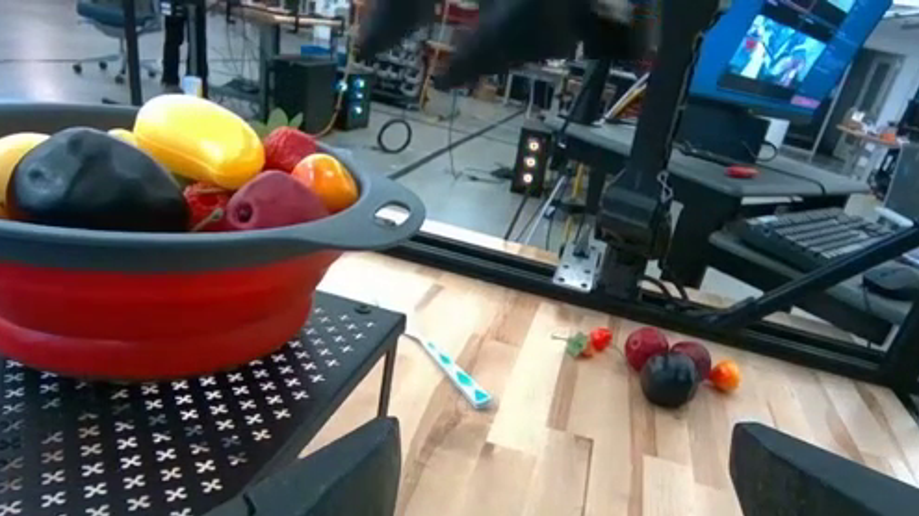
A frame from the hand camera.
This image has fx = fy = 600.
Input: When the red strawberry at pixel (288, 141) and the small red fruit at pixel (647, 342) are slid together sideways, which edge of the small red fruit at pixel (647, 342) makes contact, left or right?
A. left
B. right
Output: A
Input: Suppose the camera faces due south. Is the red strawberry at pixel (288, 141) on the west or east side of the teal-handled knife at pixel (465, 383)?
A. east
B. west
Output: A
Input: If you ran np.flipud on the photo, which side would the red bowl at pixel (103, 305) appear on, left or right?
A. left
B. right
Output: A
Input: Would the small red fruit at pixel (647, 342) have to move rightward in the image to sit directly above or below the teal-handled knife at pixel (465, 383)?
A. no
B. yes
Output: A
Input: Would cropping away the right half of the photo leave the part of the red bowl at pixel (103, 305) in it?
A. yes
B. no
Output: A
